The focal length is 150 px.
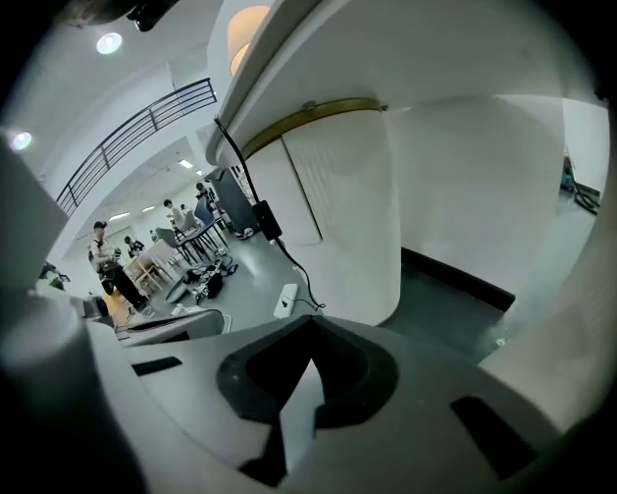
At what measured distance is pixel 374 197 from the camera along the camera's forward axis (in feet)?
0.95

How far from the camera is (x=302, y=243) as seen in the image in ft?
1.17

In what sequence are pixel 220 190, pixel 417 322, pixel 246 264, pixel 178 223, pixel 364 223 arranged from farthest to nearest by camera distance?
1. pixel 178 223
2. pixel 220 190
3. pixel 246 264
4. pixel 417 322
5. pixel 364 223

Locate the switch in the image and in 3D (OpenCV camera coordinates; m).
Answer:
[266, 220], at (-0.063, -0.040, 0.215)

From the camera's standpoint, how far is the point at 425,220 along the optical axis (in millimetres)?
534

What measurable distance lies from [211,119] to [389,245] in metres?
4.24

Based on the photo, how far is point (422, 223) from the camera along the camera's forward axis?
1.813 feet

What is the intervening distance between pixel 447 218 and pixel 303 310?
0.80m

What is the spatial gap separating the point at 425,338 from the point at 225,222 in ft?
10.21

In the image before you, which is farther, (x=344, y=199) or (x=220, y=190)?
(x=220, y=190)

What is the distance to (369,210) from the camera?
0.30 m

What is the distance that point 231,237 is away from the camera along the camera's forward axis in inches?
97.16

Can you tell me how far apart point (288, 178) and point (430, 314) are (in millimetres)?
720

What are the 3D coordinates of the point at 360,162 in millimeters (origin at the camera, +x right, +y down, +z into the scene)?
(97, -158, 247)

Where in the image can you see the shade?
(251, 27)

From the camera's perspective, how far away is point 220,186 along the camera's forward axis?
5.656 ft

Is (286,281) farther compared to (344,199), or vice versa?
(286,281)

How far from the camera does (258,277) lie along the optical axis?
1.19 metres

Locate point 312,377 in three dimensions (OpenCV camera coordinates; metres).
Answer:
(0.014, 0.529, 0.489)
